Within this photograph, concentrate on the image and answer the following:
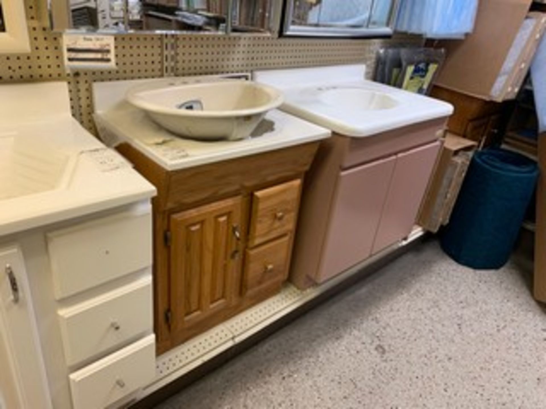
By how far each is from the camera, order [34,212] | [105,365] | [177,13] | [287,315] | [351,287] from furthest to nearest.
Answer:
[351,287], [287,315], [177,13], [105,365], [34,212]

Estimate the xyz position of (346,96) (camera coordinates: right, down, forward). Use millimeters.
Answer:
(332, -487, 1933)

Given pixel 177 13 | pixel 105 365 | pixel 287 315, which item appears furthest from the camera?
pixel 287 315

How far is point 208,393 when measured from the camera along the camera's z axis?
1.49m

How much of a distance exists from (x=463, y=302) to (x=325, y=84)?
4.12 ft

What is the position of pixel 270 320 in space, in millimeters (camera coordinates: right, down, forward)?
(-11, 457, 1688)

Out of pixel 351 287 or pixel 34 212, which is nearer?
pixel 34 212

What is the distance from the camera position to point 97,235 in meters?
0.93

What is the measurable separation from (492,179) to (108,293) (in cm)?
189

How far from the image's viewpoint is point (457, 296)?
7.05 feet

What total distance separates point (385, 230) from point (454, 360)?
600mm

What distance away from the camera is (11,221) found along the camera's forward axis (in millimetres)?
771

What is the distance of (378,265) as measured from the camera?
7.36 ft

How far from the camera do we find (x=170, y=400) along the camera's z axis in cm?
146

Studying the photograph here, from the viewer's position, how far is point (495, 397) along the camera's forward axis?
5.30ft

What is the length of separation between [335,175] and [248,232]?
37 cm

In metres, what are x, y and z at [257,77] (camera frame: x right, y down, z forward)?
(-0.06, -0.50, 1.70)

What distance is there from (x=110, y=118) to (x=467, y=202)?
1827 millimetres

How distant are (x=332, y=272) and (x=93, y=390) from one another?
39.1 inches

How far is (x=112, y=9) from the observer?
1.25 metres

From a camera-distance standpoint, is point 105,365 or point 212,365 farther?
point 212,365

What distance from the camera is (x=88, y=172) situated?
3.20 ft

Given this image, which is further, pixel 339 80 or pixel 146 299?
pixel 339 80
